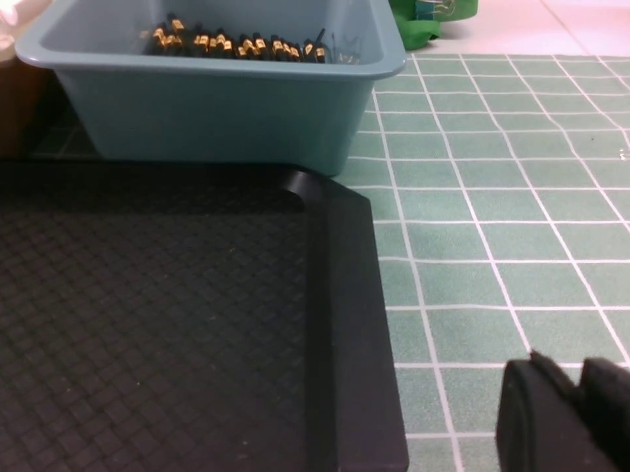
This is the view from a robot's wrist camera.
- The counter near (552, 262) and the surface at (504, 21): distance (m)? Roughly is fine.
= 0.45
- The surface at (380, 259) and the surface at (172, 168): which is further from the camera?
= surface at (172, 168)
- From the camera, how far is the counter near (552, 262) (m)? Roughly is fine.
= 0.35
